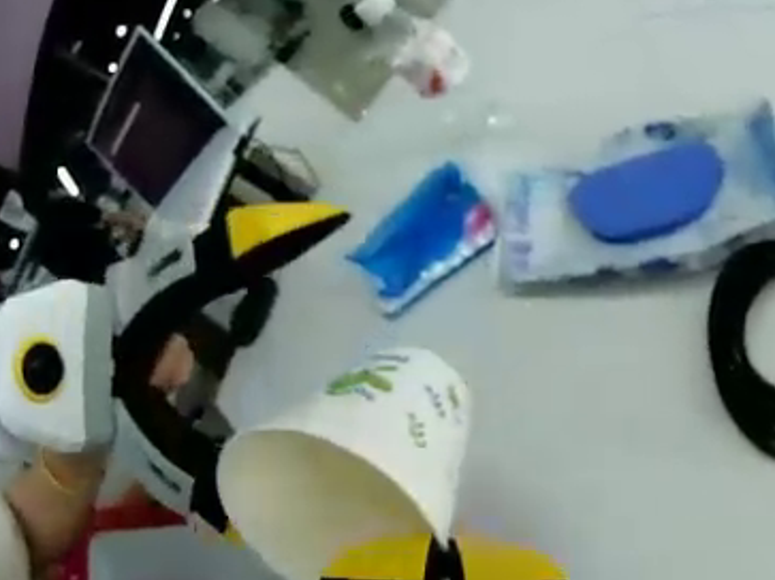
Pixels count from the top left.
### Does the small blue packet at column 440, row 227 measure narrower than 6.5 in?
Yes.

### To head to the small blue packet, should the paper cup move down or up in the image?
Up.

### Seen from the camera, does the small blue packet have to move closer or farther to get over to the paper cup?
Closer.

